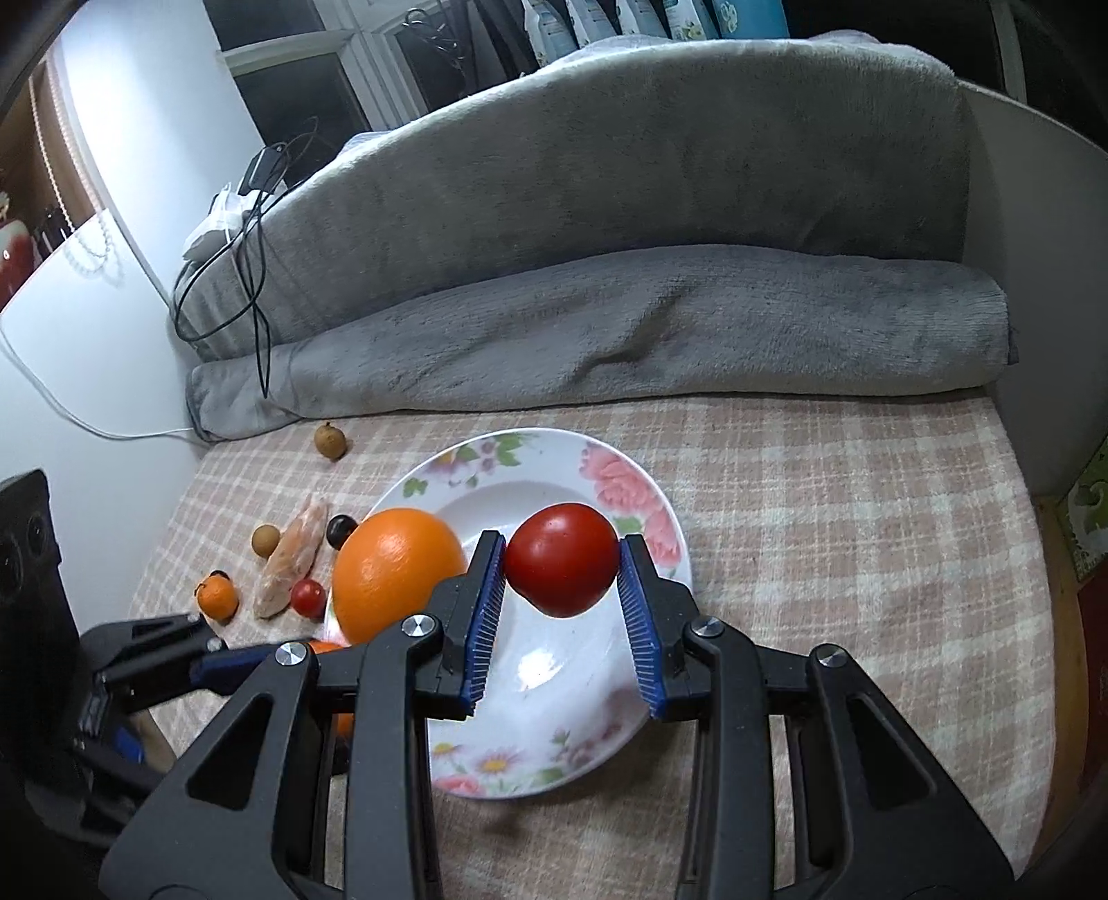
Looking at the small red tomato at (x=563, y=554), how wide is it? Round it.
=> Approximately 0.03m.
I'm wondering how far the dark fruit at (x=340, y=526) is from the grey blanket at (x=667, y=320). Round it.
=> Approximately 0.24m.
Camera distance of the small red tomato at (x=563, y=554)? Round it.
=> Approximately 0.11m.
